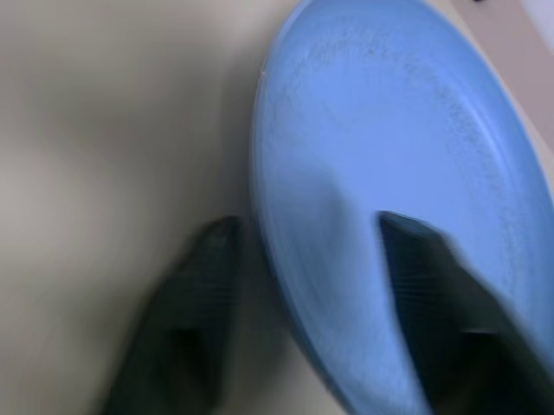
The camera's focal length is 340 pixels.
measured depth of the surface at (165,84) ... 4.3 in
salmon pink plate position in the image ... Can't see any salmon pink plate
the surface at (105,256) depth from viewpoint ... 3.4 in
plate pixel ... (389,146)
